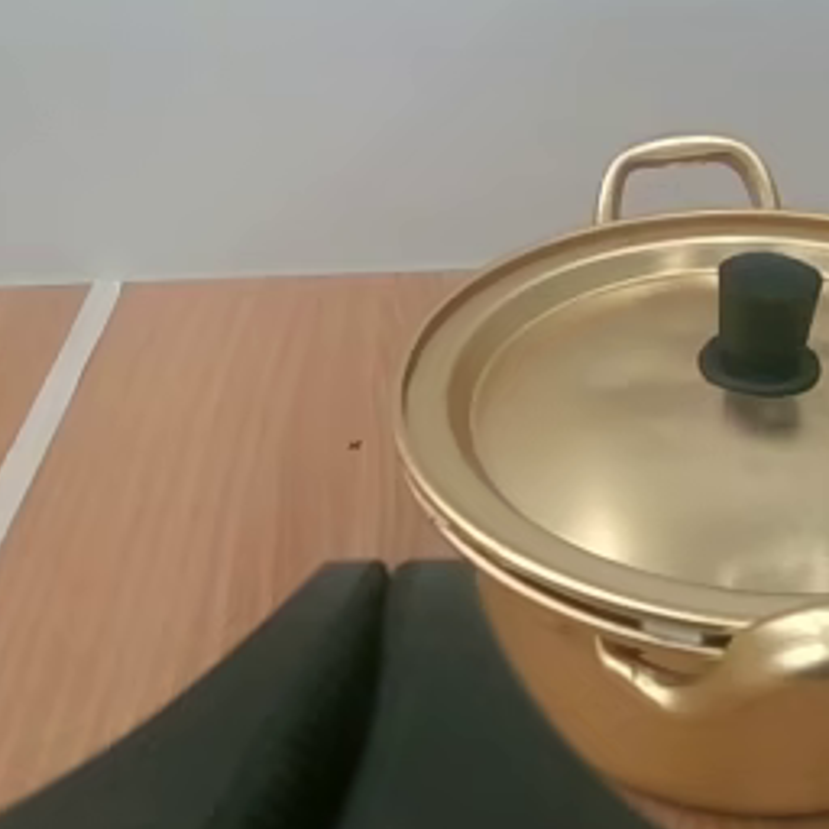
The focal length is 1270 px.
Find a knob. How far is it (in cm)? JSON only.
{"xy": [759, 318], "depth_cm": 27.1}
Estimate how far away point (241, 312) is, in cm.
47.4
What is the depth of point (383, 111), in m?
0.463
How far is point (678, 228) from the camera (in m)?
0.355
